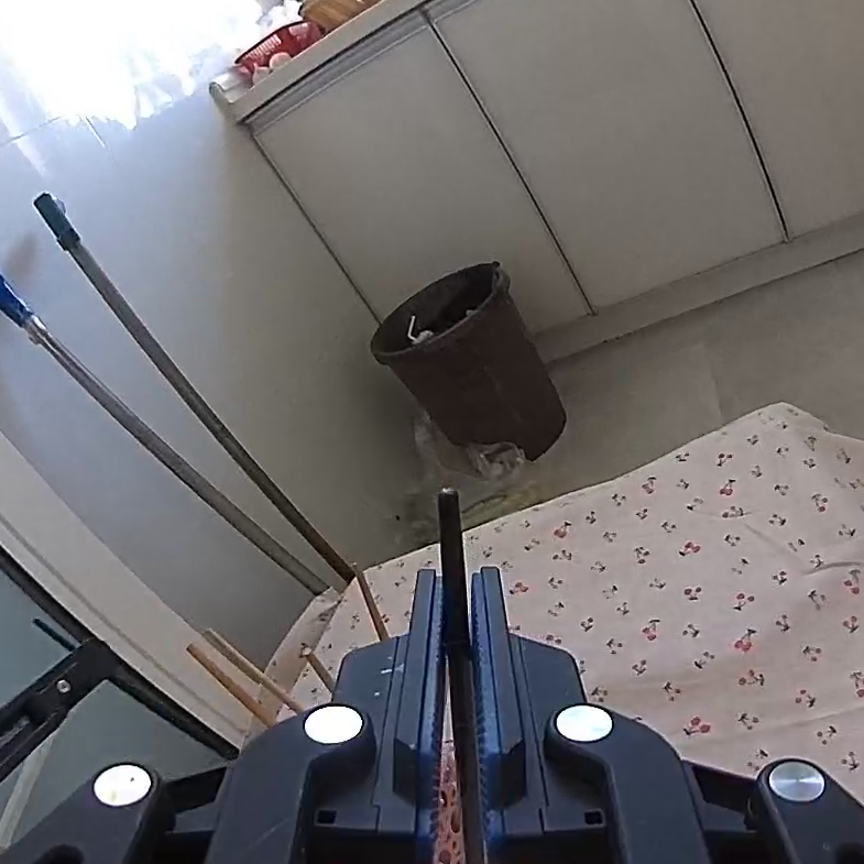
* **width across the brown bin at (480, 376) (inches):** 8.4
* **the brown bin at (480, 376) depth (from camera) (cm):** 107.4
